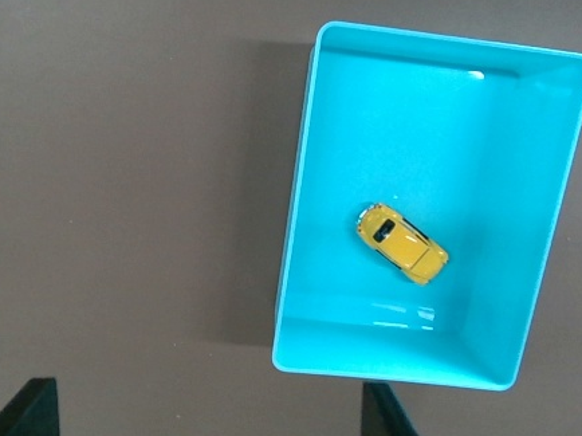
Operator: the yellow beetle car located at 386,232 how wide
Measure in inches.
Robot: 1.7 in
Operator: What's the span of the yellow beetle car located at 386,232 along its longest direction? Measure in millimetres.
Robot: 102 mm
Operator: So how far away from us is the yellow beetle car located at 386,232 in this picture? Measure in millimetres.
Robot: 534 mm
